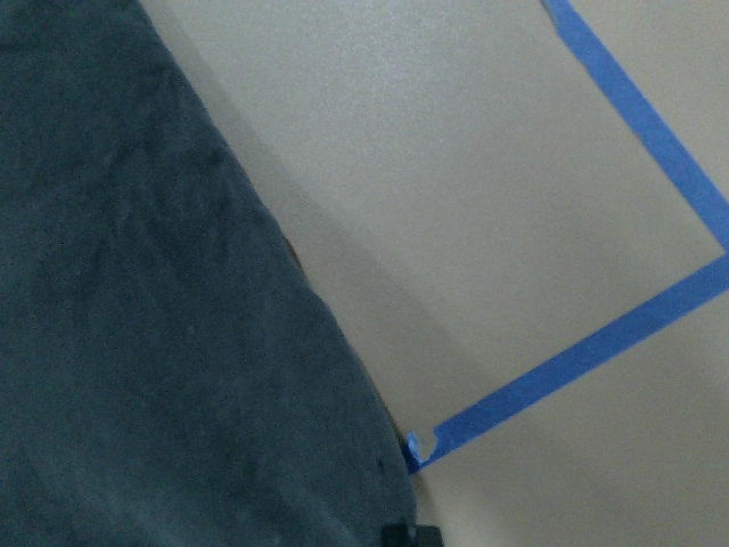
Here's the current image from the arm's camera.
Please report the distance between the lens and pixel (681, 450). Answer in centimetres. Looks like 17.0 centimetres.
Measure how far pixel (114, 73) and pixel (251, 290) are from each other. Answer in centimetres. They're about 11.7 centimetres apart.
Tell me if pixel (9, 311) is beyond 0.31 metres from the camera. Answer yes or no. No
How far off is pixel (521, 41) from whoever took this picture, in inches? About 7.7 inches from the camera.
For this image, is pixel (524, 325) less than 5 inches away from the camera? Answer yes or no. No
